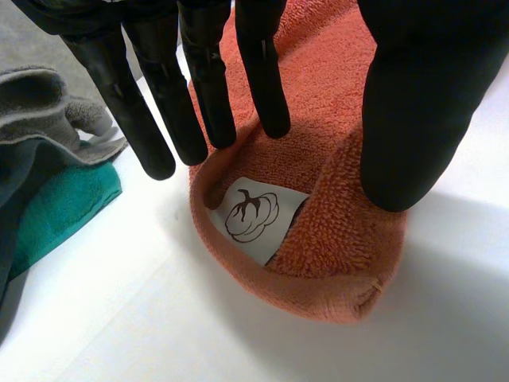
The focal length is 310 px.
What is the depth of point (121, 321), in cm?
14.6
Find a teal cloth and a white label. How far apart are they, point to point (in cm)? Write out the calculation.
Teal cloth: at (71, 198), depth ≈ 25.8 cm
White label: at (255, 220), depth ≈ 14.3 cm
Offset in the image plane ≈ 15.3 cm
Depth offset = 25.8 - 14.3 = 11.5 cm
Distance = √(offset in the image plane² + depth offset²) = √(15.3² + 11.5²) = 19.1 cm
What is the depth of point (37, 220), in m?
0.245
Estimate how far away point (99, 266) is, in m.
0.190
